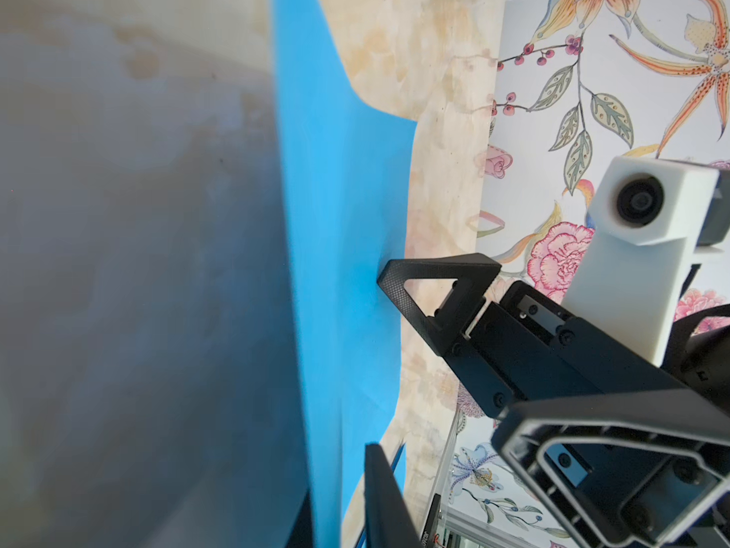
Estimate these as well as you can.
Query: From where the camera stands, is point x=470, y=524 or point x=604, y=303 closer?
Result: Point x=604, y=303 is closer to the camera.
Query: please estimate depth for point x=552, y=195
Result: Somewhere near 58.0 cm.
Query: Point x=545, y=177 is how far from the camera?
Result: I'd say 57.6 cm.
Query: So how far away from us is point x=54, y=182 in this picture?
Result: Point x=54, y=182 sits about 5.0 cm away.
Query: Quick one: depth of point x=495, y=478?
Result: I'd say 76.7 cm.
